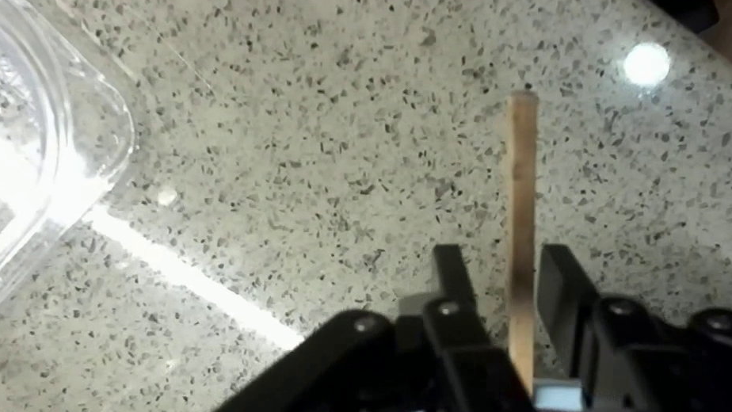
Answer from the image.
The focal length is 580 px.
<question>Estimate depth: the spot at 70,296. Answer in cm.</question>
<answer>27.6 cm, roughly.</answer>
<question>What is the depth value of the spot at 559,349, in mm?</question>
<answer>I'd estimate 155 mm.</answer>
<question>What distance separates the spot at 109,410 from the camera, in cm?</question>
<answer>Approximately 28.3 cm.</answer>
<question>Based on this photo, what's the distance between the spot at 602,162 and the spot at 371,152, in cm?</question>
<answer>The distance is about 9.9 cm.</answer>
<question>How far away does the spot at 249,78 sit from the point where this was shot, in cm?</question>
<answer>Looks like 25.3 cm.</answer>
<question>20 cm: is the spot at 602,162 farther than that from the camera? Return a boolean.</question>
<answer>True</answer>
